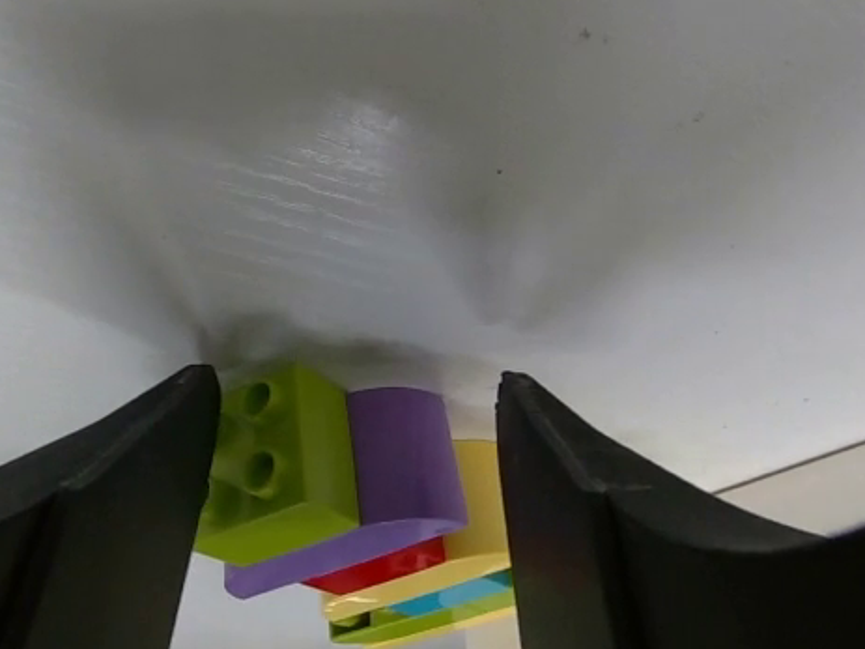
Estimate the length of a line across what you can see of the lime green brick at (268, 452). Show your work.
Physical span: about 3.9 cm
Opposite edges: (261, 378), (279, 555)
Span in the image = sqrt((279 - 261)^2 + (555 - 378)^2) = 178 px
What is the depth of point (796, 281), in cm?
15.9
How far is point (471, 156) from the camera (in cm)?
11.7
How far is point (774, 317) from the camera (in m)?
0.17
